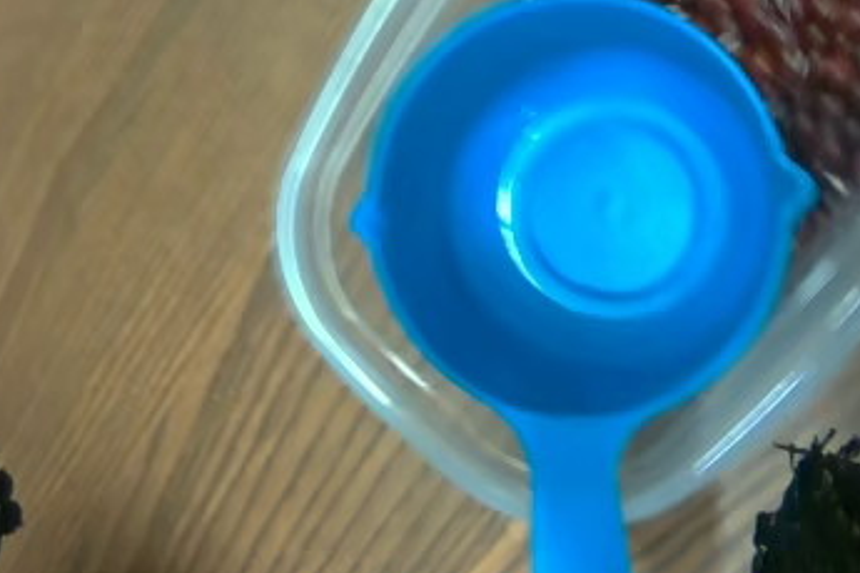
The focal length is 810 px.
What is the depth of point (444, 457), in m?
0.177
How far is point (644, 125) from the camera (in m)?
0.198
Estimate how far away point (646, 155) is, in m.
0.198
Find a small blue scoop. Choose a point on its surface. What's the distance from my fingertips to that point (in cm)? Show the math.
Where the fingertips would meet: at (392, 493), depth ≈ 9.5 cm
Small blue scoop: at (587, 203), depth ≈ 20.7 cm
Ahead = object depth - fingertip depth = 20.7 - 9.5 = 11.2 cm
Right of the fingertips ≈ 4.9 cm
Down from the fingertips ≈ -3.3 cm
Distance = sqrt(ahead^2 + right^2 + down^2) = sqrt(11.2^2 + 4.9^2 + (-3.3)^2) = 12.7 cm
